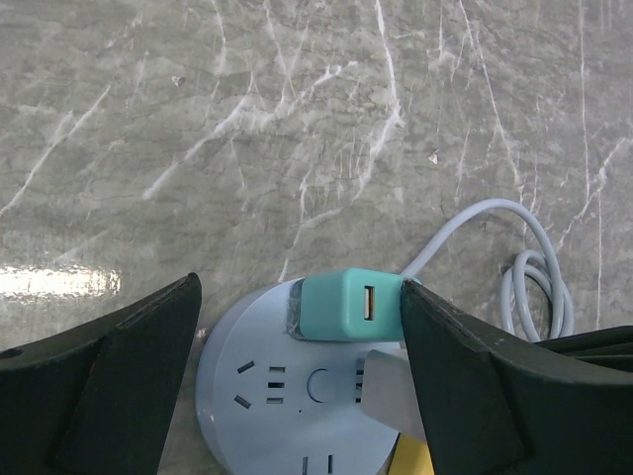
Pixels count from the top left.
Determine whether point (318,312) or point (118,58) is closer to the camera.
point (318,312)
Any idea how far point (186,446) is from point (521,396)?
15.7 centimetres
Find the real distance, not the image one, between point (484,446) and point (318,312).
8.2 centimetres
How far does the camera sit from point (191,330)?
13.8 centimetres
